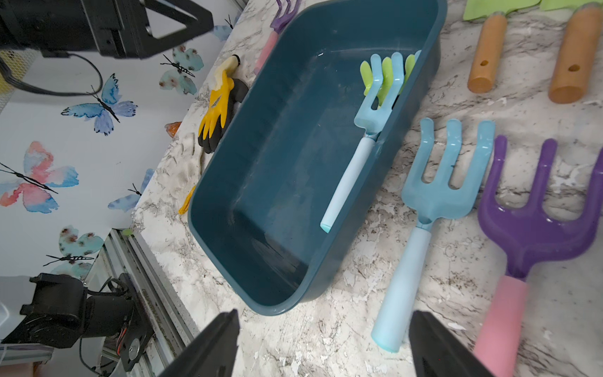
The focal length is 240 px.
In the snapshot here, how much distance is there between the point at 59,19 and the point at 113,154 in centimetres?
53.9

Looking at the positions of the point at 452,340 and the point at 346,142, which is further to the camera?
the point at 346,142

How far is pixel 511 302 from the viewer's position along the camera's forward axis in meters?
0.16

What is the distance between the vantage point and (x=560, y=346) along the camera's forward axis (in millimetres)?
148

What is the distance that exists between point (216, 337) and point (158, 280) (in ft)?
1.59

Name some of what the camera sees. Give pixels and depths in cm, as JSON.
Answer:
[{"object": "wooden handle", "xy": [489, 54], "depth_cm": 22.0}]

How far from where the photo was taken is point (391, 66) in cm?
27.4

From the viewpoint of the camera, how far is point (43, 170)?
58.1 centimetres

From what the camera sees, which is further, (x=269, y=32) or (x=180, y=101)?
(x=180, y=101)

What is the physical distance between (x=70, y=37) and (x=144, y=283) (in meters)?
0.43

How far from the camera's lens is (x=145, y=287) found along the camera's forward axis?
495 millimetres

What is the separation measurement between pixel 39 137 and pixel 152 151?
21.0 cm

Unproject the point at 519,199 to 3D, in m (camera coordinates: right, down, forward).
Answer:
(0.186, 0.009, 0.189)

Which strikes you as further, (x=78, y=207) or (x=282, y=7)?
(x=78, y=207)

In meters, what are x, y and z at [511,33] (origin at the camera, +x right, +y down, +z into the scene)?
(0.224, -0.155, 0.240)

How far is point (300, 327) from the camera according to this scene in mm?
266

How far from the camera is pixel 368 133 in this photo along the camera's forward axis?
261 mm

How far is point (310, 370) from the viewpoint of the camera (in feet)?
0.80
